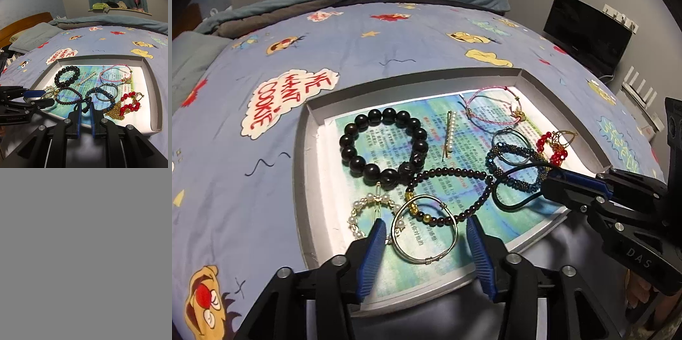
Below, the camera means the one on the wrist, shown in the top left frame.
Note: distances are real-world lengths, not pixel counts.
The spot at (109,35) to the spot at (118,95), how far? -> around 49.0 centimeters
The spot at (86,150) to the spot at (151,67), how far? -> around 26.9 centimeters
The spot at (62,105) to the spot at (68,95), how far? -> around 2.9 centimeters
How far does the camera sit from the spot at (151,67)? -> around 18.6 centimeters
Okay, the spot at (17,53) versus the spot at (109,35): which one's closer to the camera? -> the spot at (109,35)
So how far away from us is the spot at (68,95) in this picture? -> around 19.1 centimeters
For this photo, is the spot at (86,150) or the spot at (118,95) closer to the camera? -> the spot at (86,150)
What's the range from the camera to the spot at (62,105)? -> around 17.3 centimeters
